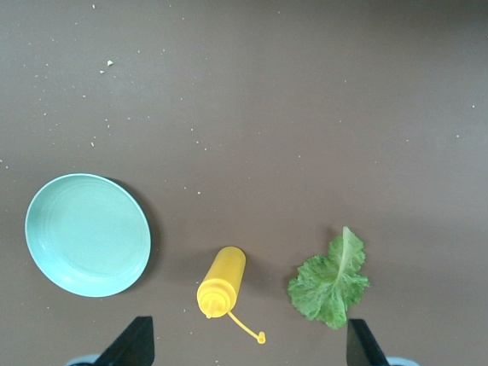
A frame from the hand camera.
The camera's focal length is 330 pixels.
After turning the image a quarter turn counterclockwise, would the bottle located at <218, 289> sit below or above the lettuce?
below

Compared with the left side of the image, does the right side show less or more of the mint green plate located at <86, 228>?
less

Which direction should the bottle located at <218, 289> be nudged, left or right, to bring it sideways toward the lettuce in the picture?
right

